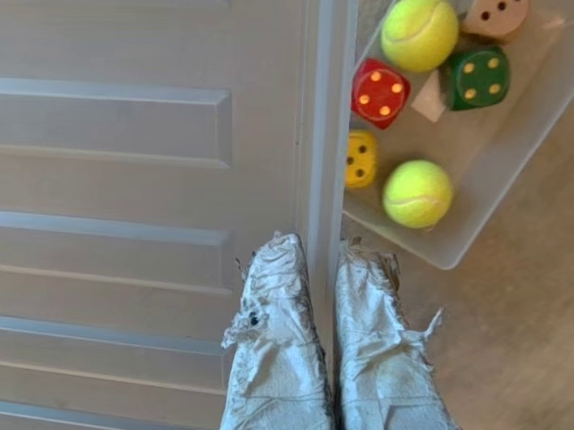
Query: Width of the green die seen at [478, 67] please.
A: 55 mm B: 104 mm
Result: A
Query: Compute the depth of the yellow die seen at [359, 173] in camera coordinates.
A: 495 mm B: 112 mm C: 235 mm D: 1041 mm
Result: A
